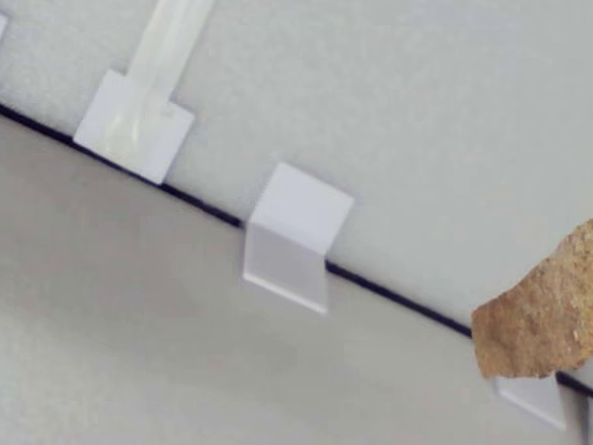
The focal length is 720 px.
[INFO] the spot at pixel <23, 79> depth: 53.3 cm
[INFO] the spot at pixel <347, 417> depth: 53.9 cm
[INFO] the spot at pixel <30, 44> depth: 52.8 cm
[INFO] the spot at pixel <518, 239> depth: 67.0 cm
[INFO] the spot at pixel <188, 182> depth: 57.8 cm
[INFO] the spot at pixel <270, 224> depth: 60.2 cm
